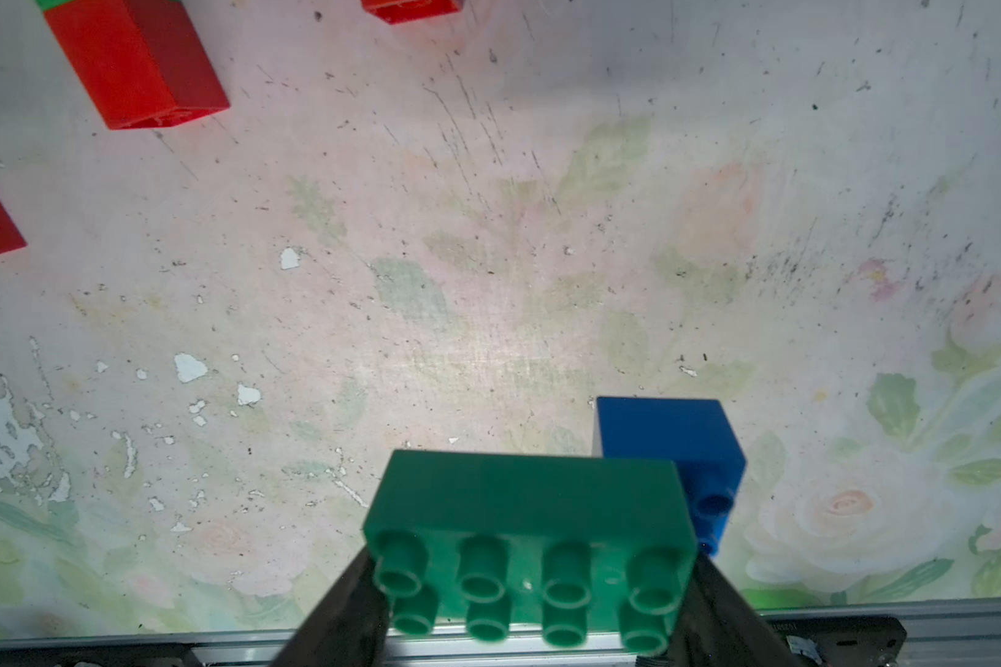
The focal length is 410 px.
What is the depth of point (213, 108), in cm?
18.2
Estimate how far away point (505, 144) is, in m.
0.196
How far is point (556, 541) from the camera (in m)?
0.072
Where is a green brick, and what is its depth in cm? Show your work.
Position in the image: (560, 543)
Edge pixels: (368, 545), (694, 558)
Size in pixels = sqrt((694 - 368)**2 + (558 - 545)**2) = 326 px
Physical size ~ 5.8 cm
Depth = focal length * physical size / size in pixels = 410 * 5.8 / 326 = 7.3 cm
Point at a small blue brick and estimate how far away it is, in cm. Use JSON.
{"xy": [679, 431], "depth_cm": 9.6}
